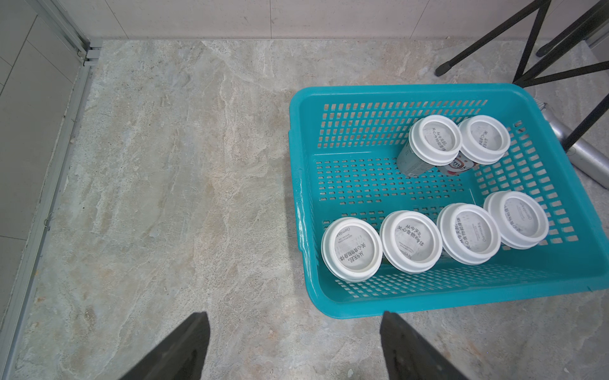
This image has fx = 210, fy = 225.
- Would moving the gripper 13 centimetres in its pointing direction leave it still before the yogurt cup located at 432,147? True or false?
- true
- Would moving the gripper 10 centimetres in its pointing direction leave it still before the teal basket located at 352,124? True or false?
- true
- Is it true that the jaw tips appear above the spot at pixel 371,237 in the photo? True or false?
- false
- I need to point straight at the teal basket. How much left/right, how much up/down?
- right 8.4 centimetres / up 3.5 centimetres
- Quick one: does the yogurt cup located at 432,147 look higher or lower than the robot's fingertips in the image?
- higher
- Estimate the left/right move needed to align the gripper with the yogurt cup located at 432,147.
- right 18.3 centimetres
